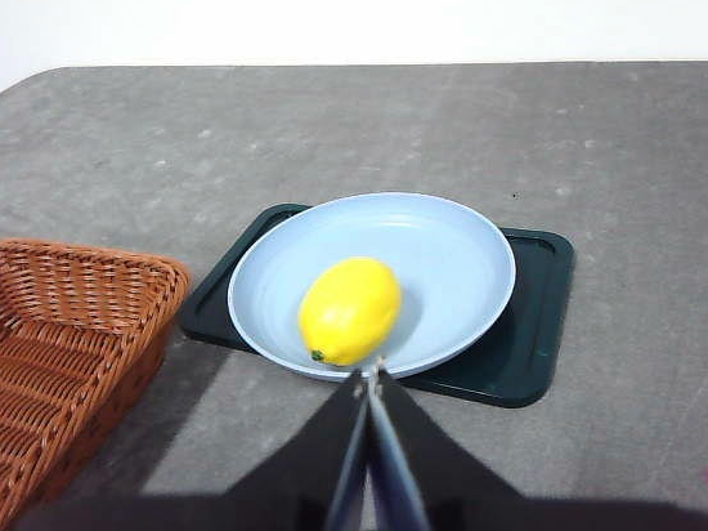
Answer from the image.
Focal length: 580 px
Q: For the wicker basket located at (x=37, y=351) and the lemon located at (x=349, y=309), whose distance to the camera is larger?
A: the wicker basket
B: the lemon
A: A
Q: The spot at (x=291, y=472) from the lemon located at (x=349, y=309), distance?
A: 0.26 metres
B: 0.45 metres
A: A
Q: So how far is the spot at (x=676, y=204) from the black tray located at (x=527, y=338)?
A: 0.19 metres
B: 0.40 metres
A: A
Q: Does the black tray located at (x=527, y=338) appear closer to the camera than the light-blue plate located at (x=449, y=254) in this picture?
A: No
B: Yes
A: B
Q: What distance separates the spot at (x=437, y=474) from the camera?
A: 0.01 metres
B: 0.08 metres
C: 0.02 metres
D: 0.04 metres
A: B
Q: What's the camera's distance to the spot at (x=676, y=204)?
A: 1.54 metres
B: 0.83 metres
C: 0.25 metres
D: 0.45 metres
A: D
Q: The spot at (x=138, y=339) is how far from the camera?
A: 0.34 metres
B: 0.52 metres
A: A
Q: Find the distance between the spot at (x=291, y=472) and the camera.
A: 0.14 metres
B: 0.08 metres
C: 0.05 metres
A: B
